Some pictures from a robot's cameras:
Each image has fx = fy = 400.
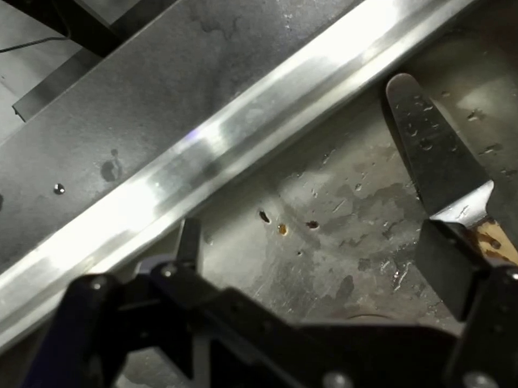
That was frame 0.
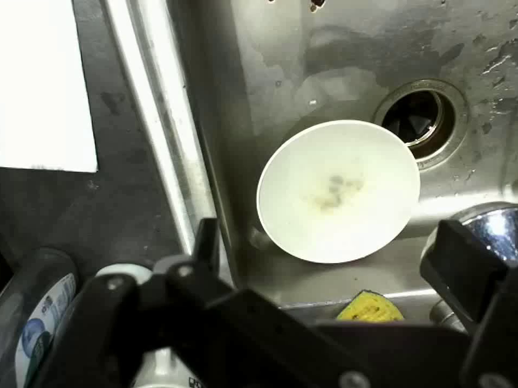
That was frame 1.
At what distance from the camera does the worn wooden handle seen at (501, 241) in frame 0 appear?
About 34.4 centimetres

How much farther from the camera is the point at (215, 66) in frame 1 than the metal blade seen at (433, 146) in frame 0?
8.2 centimetres

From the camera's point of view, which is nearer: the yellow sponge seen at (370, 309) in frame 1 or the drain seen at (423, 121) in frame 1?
The yellow sponge

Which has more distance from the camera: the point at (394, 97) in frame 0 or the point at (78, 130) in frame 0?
The point at (394, 97) in frame 0

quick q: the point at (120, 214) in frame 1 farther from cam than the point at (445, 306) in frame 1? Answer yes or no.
No

